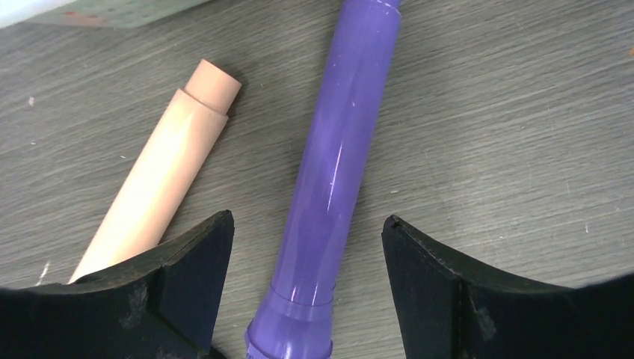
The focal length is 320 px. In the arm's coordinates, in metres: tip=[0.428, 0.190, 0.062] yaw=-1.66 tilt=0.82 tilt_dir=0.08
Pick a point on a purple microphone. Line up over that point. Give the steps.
Purple microphone: pixel (289, 330)
Spot straight below the gripper: (310, 218)
Gap right in the image ≈ -0.010 m
Gap up in the image ≈ -0.056 m
Image right, in the arm's axes = (cos(yaw), sin(yaw)) = (cos(-1.66), sin(-1.66)) = (-0.089, -0.996)
Image up, in the arm's axes = (-sin(yaw), cos(yaw)) = (0.996, -0.089)
Move = gap right * image right + gap up * image up = -0.010 * (-0.089, -0.996) + (-0.056) * (0.996, -0.089) = (-0.055, 0.015) m
Goal = tip + move = (0.428, 0.190) + (-0.055, 0.015) = (0.373, 0.205) m
Length of the move = sqrt((-0.055)^2 + 0.015^2) = 0.057 m
Already lined up (within 0.02 m)? 0.057 >= 0.02, so no
